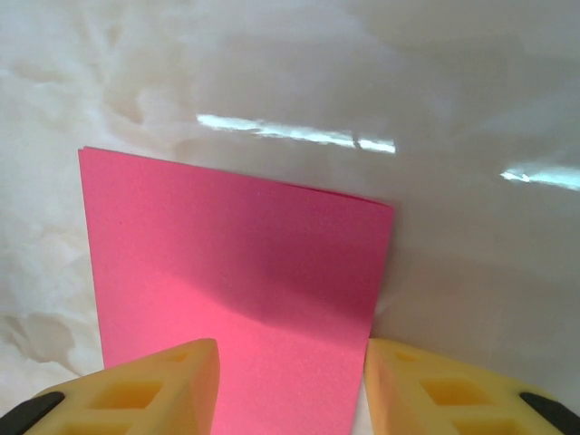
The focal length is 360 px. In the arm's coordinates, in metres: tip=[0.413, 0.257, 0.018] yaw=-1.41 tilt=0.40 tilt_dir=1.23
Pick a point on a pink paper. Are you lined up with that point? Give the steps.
Pink paper: pixel (258, 265)
Going straight down, the gripper lands at: (302, 339)
Error right in the image ≈ -0.013 m
Error up in the image ≈ 0.020 m
Image right, in the arm's axes = (cos(yaw), sin(yaw)) = (cos(-1.41), sin(-1.41)) = (0.160, -0.987)
Image up, in the arm's axes = (-sin(yaw), cos(yaw)) = (0.987, 0.160)
Move = error right * image right + error up * image up = -0.013 * (0.160, -0.987) + 0.020 * (0.987, 0.160) = (0.018, 0.016) m
Goal = tip + move = (0.413, 0.257) + (0.018, 0.016) = (0.431, 0.273) m
Distance to move = sqrt(0.018^2 + 0.016^2) = 0.024 m
Lined up (within 0.02 m)? 0.024 >= 0.02, so no
